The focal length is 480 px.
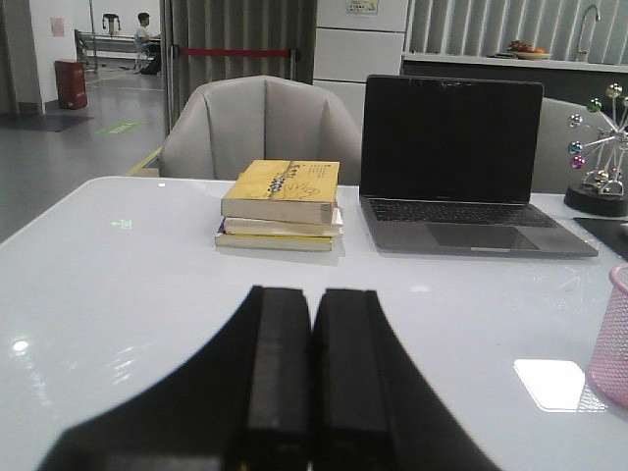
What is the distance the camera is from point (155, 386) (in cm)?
7.8

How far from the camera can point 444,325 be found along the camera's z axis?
18.97 inches

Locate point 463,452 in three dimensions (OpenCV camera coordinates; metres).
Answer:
(0.021, 0.033, 0.068)

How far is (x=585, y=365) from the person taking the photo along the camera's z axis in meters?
0.434

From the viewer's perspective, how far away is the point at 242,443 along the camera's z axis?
2.68 inches

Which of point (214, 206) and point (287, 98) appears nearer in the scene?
point (214, 206)

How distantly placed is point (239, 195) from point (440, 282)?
27.3 centimetres

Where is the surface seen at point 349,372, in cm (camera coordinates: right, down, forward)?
(0.6, 2.7, 8.2)

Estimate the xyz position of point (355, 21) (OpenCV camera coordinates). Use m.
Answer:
(0.262, -1.236, 3.107)

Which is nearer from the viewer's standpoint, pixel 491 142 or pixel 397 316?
pixel 397 316

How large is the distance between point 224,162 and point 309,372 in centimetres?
108.4

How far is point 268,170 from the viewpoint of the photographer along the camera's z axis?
746 millimetres

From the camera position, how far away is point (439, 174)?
827mm

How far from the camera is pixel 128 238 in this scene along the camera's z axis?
0.634m

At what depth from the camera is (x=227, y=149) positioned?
1.137m

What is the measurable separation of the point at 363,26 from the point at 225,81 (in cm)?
221.1

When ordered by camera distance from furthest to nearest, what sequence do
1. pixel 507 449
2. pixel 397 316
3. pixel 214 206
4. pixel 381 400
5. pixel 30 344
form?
pixel 214 206
pixel 397 316
pixel 30 344
pixel 507 449
pixel 381 400

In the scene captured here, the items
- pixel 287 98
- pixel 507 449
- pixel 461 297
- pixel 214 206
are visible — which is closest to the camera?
pixel 507 449

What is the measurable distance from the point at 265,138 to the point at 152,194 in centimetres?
44.0

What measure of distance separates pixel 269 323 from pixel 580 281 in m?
0.595

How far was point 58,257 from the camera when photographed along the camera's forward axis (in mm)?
573

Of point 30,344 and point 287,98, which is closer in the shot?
point 30,344

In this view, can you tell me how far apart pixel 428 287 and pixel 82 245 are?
0.427 metres
